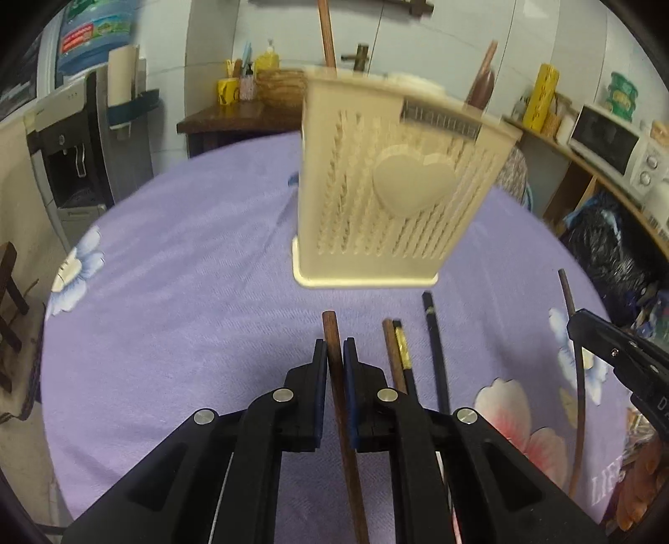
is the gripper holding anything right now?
a brown chopstick sits between the gripper's jaws, but it's hard to tell if they have actually gripped it.
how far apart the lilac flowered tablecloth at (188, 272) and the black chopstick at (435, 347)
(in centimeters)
I'd say 20.7 cm.
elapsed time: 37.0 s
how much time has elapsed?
37.0 seconds have elapsed.
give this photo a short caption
a black gripper reaches over a purple flowered tablecloth with chopsticks and a cream plastic basket on it.
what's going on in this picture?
a gripper is over a table with a purple floral cloth, where several chopsticks lie near a cream basket with a heart on its side, with a microwave and a water dispenser in the background.
